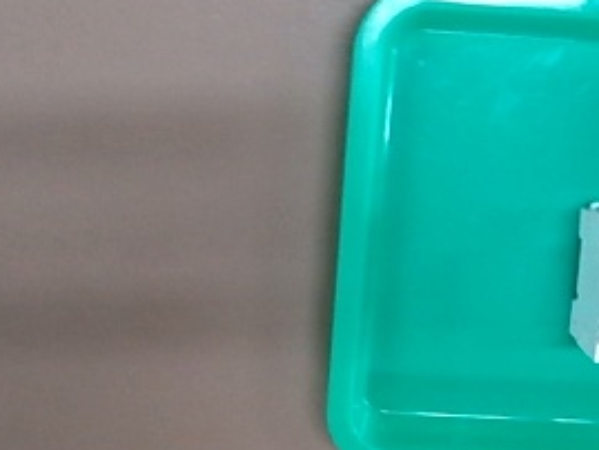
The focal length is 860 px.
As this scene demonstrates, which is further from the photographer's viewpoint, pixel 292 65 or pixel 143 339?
pixel 143 339

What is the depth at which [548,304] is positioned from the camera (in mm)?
482

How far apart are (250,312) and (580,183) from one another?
0.633 feet

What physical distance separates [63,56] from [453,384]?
278 mm

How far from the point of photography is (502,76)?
454mm

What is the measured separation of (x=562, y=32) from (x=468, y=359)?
0.184 meters

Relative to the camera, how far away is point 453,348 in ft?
1.595

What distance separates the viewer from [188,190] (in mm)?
464

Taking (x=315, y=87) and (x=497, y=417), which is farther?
(x=497, y=417)

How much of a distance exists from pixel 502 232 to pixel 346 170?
0.322 ft

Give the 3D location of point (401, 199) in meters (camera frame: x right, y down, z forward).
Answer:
(0.055, -0.013, 0.468)

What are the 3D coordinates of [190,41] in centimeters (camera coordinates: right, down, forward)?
(-5.6, -9.4, 44.8)

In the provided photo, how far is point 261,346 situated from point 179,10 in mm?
186

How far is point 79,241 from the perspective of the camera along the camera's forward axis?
469 millimetres

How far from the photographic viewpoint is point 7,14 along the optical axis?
1.456 feet

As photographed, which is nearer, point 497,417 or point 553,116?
point 553,116

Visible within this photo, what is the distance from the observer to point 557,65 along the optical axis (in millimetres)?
454

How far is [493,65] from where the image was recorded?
1.487 ft

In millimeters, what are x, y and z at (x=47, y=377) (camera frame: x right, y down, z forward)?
(-143, 87, 486)

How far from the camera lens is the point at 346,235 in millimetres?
447
